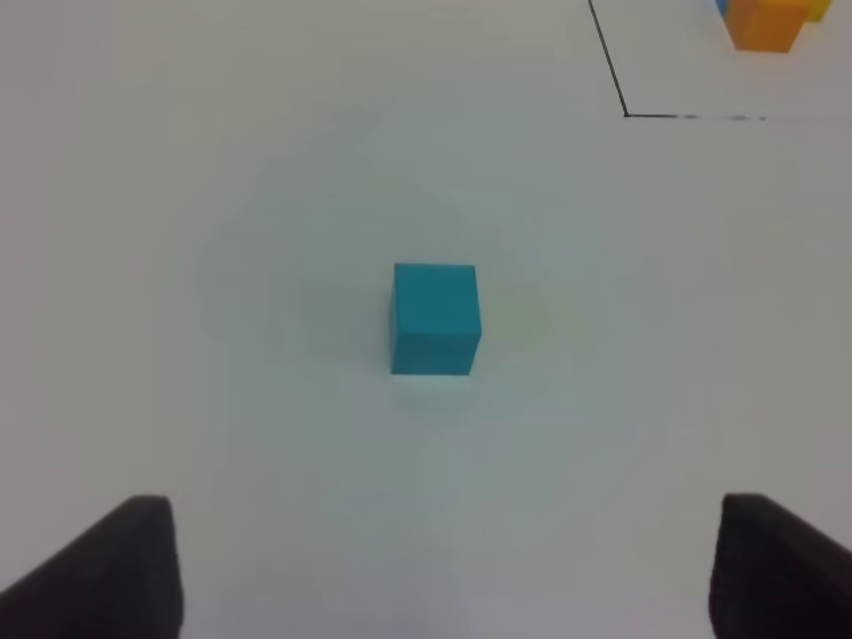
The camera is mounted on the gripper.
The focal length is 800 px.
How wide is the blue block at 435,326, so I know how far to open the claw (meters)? Somewhere near 0.041m.
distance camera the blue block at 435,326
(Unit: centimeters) Looks like 36.6cm.
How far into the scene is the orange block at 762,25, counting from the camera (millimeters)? 556mm from the camera.
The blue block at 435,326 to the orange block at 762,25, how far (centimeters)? My estimate is 35.7cm.
